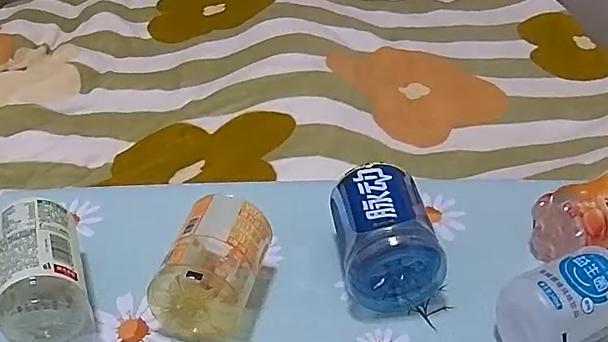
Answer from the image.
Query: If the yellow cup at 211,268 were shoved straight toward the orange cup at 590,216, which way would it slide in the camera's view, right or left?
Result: right
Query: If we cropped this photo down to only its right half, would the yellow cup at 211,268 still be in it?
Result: no
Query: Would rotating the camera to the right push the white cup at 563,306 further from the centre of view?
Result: no
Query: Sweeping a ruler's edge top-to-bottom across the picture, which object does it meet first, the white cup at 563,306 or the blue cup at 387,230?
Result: the blue cup
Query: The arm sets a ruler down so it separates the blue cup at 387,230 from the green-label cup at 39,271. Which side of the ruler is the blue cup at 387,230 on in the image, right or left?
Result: right
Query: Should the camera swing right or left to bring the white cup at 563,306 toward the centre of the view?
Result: right
